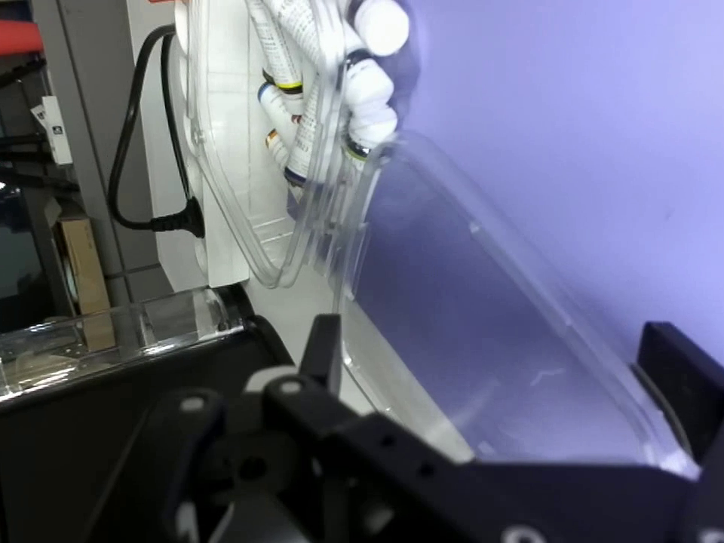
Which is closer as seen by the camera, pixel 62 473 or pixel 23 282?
pixel 62 473

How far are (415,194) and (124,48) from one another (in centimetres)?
138.2

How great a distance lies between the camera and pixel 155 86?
0.718 meters

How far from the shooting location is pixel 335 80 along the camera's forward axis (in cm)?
25.1

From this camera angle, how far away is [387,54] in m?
0.259

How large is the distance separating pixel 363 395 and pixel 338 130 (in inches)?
7.89

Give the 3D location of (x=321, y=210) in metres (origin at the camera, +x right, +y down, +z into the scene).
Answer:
(-0.022, -0.034, 0.312)

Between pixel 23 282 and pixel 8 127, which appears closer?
pixel 8 127

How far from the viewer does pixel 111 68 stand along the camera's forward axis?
1.408 meters

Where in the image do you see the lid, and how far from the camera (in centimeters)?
[460,302], 27.6 centimeters

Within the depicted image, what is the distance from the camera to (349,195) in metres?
0.306

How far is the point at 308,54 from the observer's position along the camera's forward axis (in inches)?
10.09

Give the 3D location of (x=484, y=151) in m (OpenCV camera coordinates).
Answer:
(0.053, -0.051, 0.235)

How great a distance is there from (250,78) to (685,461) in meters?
0.387

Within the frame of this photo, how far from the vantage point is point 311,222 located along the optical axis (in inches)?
12.86

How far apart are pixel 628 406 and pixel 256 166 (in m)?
0.356

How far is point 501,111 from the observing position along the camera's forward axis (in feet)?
0.726

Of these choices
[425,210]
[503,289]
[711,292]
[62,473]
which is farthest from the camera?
[62,473]
